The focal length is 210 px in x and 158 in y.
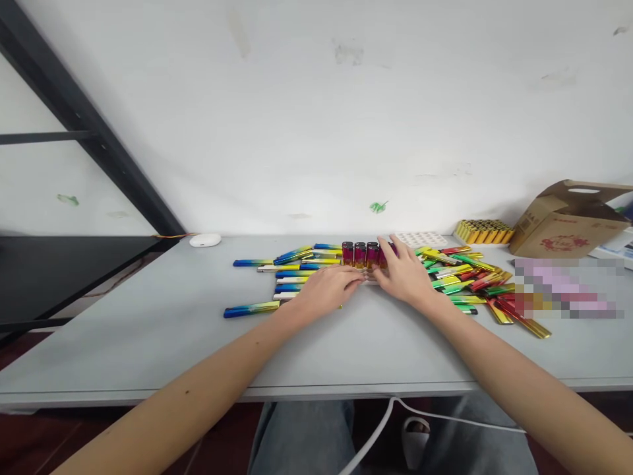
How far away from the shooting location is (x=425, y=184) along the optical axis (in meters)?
0.439

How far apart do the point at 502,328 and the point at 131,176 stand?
76.6 cm

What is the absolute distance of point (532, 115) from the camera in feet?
1.111

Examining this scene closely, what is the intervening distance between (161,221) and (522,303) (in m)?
0.852

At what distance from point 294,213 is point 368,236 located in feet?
0.664

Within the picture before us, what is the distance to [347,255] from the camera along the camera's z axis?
39.8 centimetres

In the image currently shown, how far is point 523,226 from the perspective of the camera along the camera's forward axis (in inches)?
15.63

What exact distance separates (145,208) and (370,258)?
1.694ft

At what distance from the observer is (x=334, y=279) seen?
31.1 cm

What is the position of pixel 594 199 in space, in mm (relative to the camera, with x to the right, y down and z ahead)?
(565, -105, 324)

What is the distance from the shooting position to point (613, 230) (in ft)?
0.960

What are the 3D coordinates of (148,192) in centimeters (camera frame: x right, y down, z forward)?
(-34.3, -12.4, 52.7)

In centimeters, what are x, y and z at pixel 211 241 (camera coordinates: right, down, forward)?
(-23.8, 1.2, 55.8)

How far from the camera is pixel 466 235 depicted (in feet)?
1.469

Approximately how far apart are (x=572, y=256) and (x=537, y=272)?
123mm

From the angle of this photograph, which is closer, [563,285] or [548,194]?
[563,285]

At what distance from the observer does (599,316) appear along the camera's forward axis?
26.5 centimetres

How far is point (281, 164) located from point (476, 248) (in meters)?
0.511

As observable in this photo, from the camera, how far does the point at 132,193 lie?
528 millimetres
